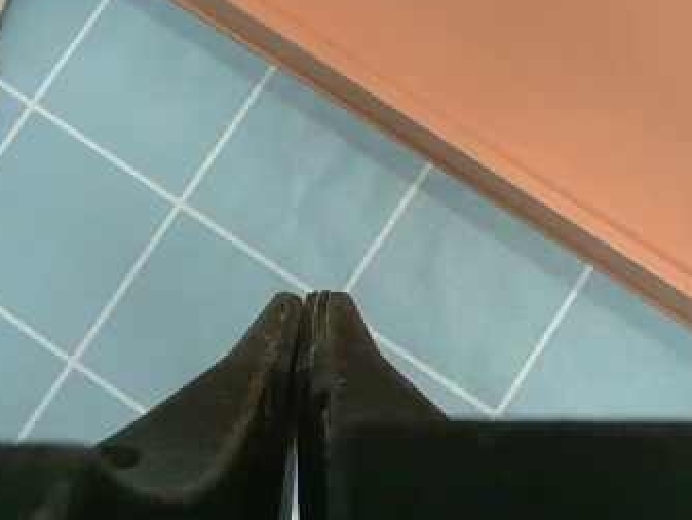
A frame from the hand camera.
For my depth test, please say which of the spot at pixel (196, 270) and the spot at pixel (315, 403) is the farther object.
The spot at pixel (196, 270)
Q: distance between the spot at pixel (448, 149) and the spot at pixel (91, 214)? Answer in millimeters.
Roughly 158 millimetres
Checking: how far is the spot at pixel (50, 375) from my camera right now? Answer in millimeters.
Roughly 351 millimetres
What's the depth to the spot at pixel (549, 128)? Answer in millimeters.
Roughly 337 millimetres
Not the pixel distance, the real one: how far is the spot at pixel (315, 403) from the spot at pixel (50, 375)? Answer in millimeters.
Roughly 289 millimetres
